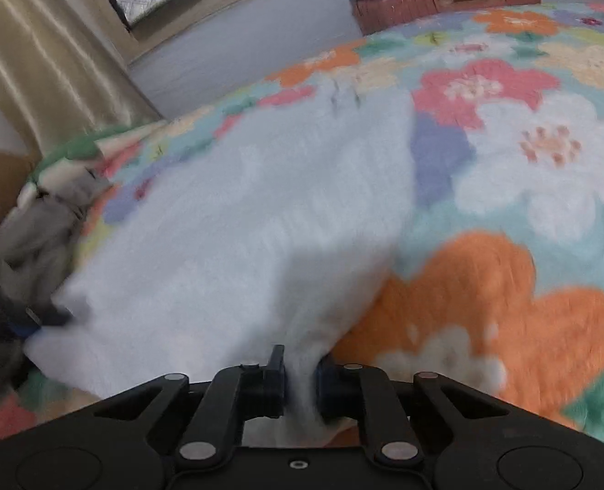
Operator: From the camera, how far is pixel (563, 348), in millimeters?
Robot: 106 millimeters
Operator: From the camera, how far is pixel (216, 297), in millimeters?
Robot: 193 millimeters
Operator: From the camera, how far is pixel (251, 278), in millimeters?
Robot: 192 millimeters
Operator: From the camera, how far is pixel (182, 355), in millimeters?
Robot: 173 millimeters
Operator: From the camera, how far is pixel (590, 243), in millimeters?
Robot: 129 millimeters
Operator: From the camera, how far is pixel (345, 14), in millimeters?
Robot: 805 millimeters
